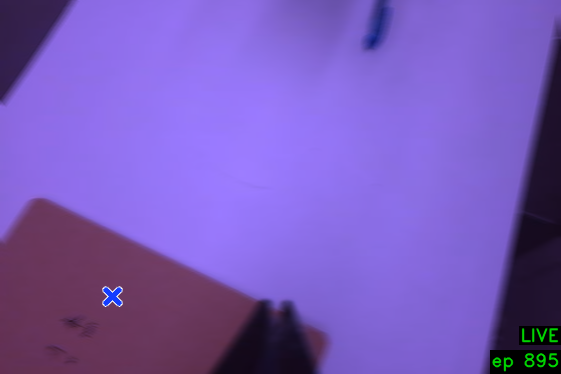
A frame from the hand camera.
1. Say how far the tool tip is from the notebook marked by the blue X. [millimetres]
285mm
